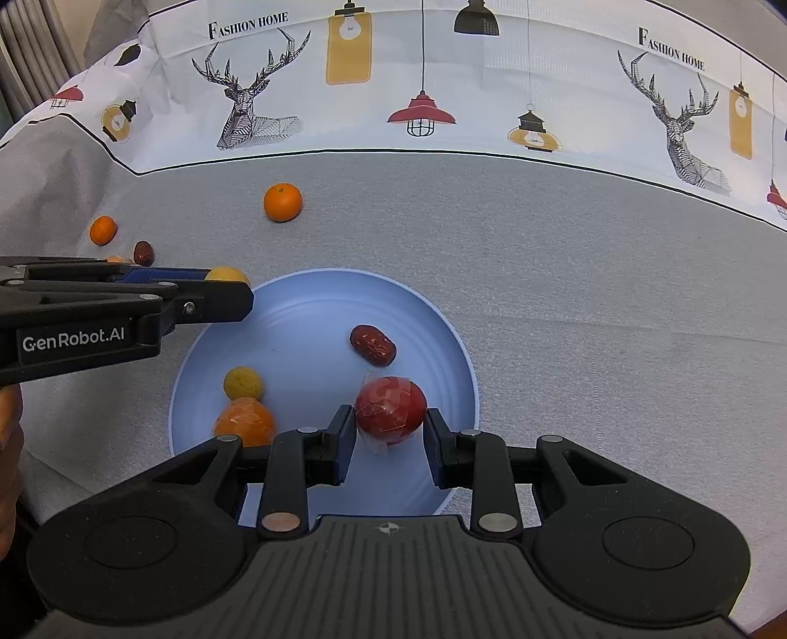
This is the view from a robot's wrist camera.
Prompt: If a visual-servo error is the wrapped orange fruit at (245, 424)'s pixel position minus the red date's, does the x part of that error point right or left?
Response: left

Prompt: If a fog effect that thickens with distance were added to this image, which of the red date or the wrapped red fruit at (391, 411) would stay more clearly visible?
Response: the wrapped red fruit

Prompt: If the wrapped orange fruit at (245, 424) is tapped gently on its left side as the camera sees it, so it shifts a bit, are the red date and the wrapped orange fruit at (245, 424) closer together or further apart afterwards?
Response: closer together

Prompt: If this photo were flipped top-to-bottom, which side of the wrapped red fruit at (391, 411) would the small yellow fruit at (242, 382) be on: right or left?
Response: left

